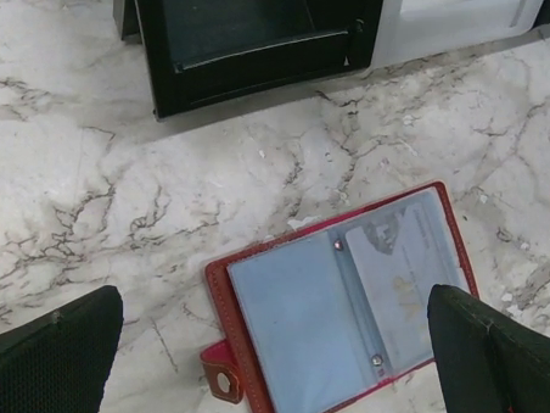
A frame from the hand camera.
Is the card holder at column 315, row 322 at less than 20 centimeters from the camera?
A. No
B. Yes
=> A
What is the depth value of the spot at column 223, row 310?
A. 18 centimeters
B. 28 centimeters
C. 67 centimeters
D. 43 centimeters
=> B
Can you tell how far the spot at column 186, row 48 is from the camera?
A. 43 centimeters
B. 64 centimeters
C. 29 centimeters
D. 96 centimeters
=> C
